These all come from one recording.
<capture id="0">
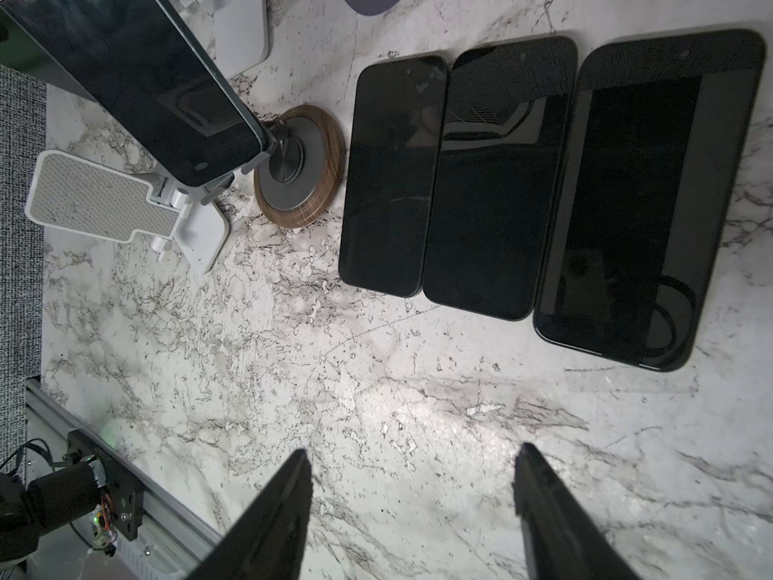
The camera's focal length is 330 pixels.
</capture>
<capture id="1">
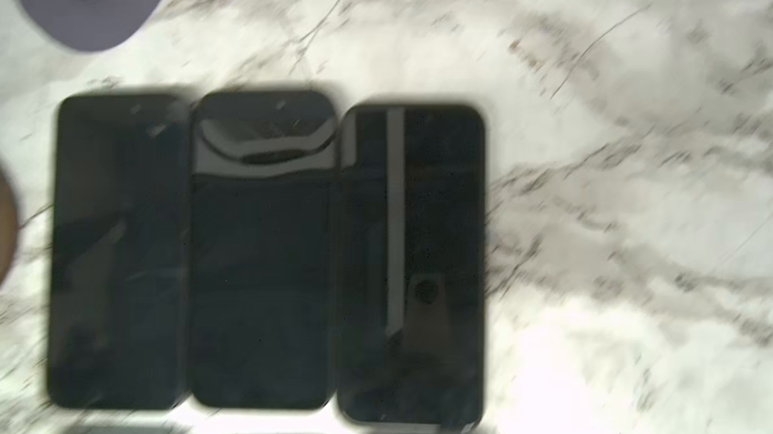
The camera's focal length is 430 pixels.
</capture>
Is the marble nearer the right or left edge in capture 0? right
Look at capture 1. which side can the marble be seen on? right
